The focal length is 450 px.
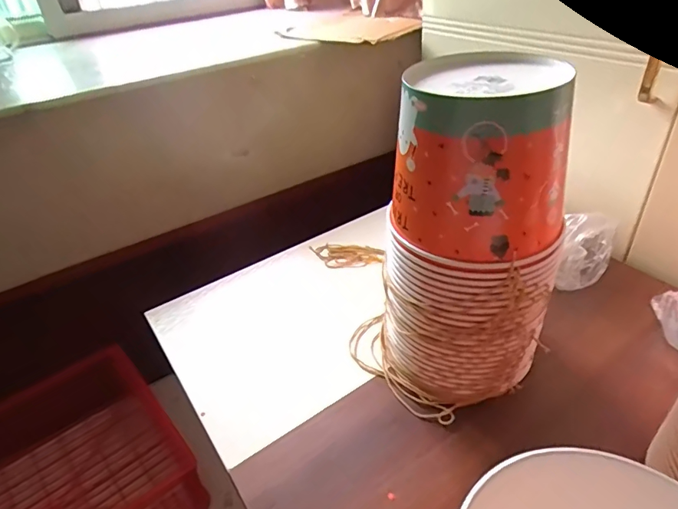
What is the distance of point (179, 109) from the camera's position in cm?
93.1

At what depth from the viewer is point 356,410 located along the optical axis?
1.534 ft

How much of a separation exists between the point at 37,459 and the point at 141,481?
0.21 m

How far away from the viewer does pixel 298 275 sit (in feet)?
2.41

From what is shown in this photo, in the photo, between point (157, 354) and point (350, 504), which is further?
point (157, 354)

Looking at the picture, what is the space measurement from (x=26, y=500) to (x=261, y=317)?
57.0cm

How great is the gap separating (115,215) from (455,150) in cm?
117.9

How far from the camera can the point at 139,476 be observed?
87.8 centimetres

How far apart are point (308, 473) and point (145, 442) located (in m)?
0.65

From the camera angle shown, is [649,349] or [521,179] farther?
[649,349]

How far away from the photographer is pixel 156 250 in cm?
87.7

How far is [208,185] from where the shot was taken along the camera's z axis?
1310mm

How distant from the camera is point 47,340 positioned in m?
0.83

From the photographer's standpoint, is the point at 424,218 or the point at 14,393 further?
the point at 14,393

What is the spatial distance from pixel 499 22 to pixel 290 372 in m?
0.78

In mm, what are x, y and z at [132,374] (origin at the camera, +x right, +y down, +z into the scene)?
(-439, 255, 965)

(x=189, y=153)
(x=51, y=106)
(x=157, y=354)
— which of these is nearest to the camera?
(x=51, y=106)

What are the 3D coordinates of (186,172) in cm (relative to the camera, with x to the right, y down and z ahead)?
(-40.8, -21.9, 121.5)

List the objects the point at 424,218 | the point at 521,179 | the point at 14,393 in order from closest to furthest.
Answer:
the point at 521,179, the point at 424,218, the point at 14,393

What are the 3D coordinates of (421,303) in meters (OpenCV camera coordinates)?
(0.077, 0.046, 0.426)

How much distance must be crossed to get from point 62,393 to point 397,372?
725 millimetres

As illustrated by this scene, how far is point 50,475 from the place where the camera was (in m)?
0.86

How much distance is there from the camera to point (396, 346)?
1.653 ft
